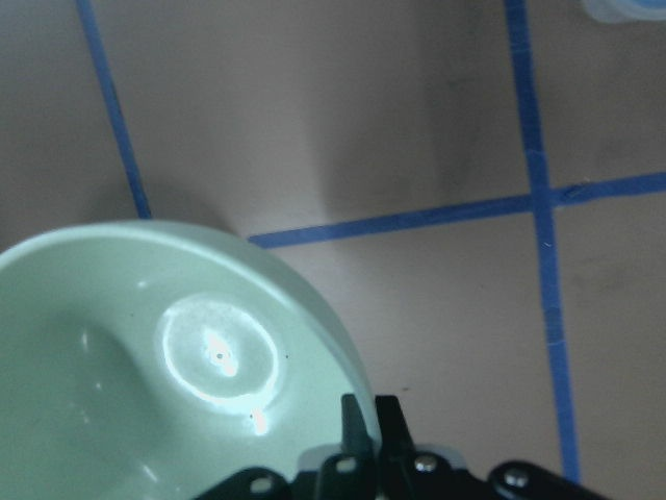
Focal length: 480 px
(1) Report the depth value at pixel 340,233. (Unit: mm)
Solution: 267 millimeters
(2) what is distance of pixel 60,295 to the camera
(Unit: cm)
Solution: 16.7 centimeters
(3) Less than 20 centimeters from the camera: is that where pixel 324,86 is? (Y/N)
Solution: N
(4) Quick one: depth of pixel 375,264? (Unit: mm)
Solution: 266 millimeters
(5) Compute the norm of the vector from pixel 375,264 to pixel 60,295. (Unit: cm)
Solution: 15.3 centimeters
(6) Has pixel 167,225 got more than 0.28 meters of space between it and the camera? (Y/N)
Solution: N
